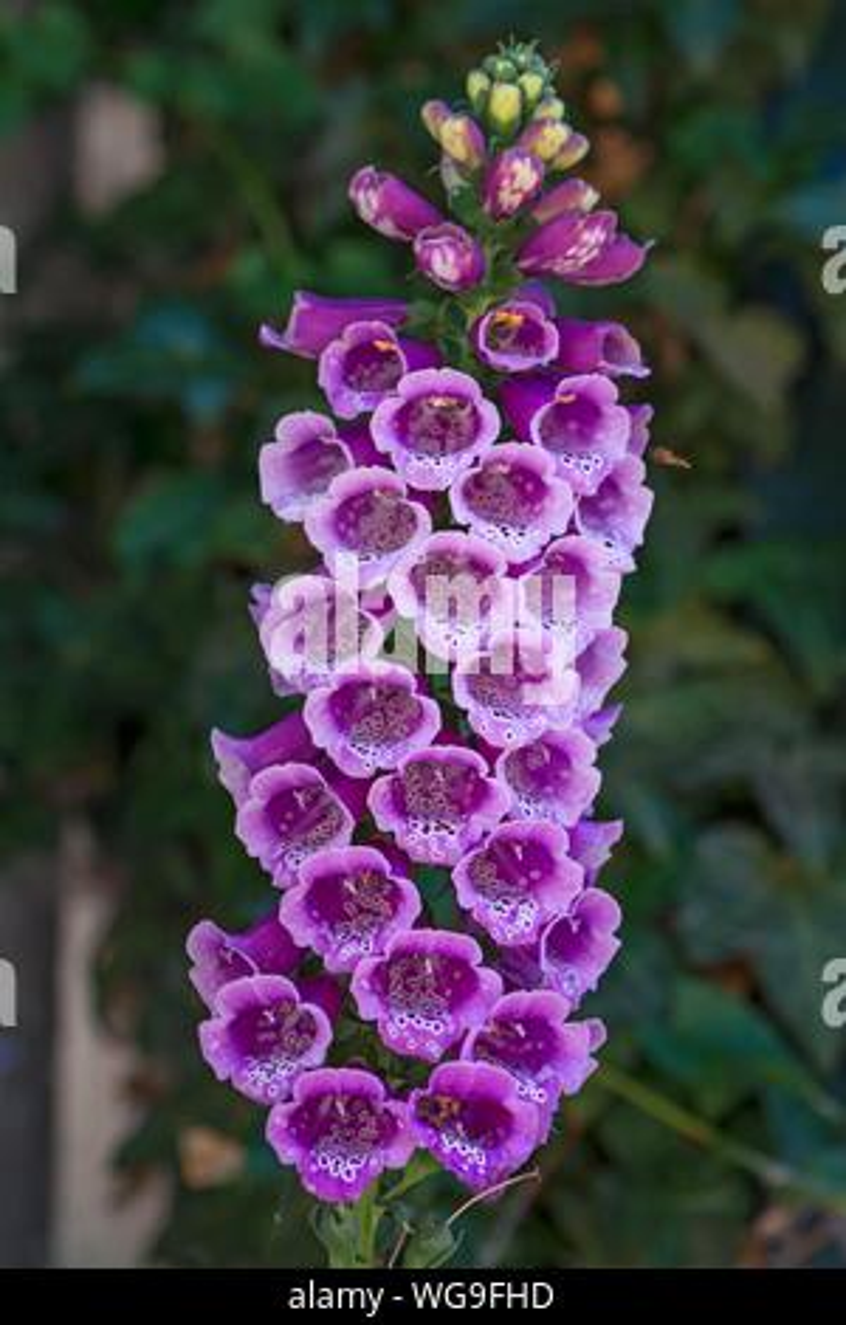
### How far from the camera would you say the deep purple flower @ (339, 1131) is, in centimeters? A rough figure will do.
97

### Estimate depth: the surface at (506, 694). I need it in centimeters. A rough figure will do.
97

### Give me the depth of the surface at (455, 556). I need it in centimeters. A rough figure will do.
97

### What is the distance between the camera and the surface at (531, 319), in centimeters? A rough figure will do.
99

### What's the range from the camera to the surface at (531, 525), in centimeters? A rough figure will do.
97

### Could you work out the distance between the surface at (531, 319) and the deep purple flower @ (339, 1131), in centimeters? A rough figure will do.
20

